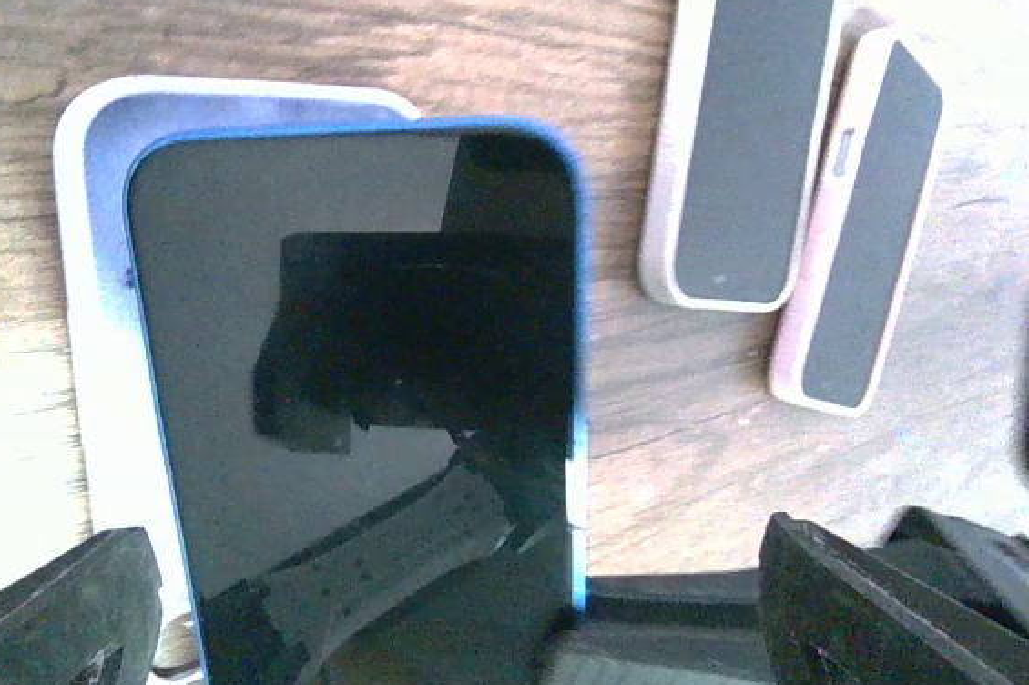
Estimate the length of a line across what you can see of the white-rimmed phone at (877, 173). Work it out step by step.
Real span ≈ 15.0 cm
Opposite edges: (816, 409), (912, 42)
Apparent span = √((912 − 816)² + (409 − 42)²) = 379 px
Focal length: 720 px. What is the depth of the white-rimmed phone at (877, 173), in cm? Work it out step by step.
Depth = focal length × real span ÷ apparent span = 720 × 15.0 ÷ 379 = 28.5 cm
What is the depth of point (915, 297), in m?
0.354
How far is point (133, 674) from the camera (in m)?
0.088
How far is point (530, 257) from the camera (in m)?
0.105
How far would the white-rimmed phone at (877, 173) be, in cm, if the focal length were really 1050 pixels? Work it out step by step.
Depth = focal length × real span ÷ apparent span = 1050 × 15.0 ÷ 379 = 41.6 cm
